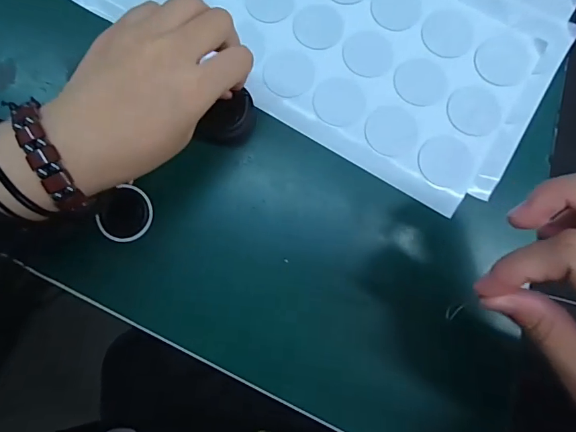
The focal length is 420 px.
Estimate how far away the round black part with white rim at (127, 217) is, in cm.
29.1
